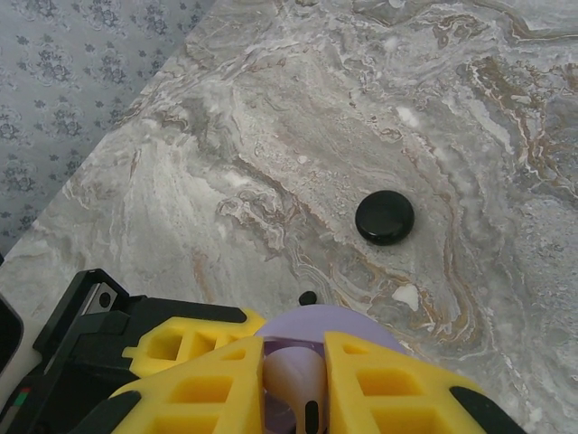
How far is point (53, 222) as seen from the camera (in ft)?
1.685

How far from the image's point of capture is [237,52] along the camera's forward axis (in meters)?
0.515

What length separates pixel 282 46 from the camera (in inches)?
18.86

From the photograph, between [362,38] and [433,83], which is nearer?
[433,83]

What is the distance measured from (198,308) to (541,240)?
10.04 inches

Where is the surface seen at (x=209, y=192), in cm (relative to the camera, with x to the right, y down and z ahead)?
(-9.6, -2.9, 41.4)

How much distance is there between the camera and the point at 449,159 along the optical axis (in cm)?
31.3

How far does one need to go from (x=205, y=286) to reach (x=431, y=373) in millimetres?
315

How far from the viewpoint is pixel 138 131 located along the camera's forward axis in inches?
20.81

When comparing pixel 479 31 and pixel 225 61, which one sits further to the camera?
pixel 225 61

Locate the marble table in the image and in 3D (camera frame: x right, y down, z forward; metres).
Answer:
(271, 136), at (-0.023, -0.094, 0.413)

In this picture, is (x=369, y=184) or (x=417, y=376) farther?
(x=369, y=184)

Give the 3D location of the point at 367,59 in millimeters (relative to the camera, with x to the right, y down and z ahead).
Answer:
(88, -181, 405)

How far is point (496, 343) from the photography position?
24.1 centimetres

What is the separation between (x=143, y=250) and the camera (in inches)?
16.36

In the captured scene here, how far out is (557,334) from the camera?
0.753 feet

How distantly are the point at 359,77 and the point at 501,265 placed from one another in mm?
250

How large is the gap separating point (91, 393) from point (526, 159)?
32.7cm
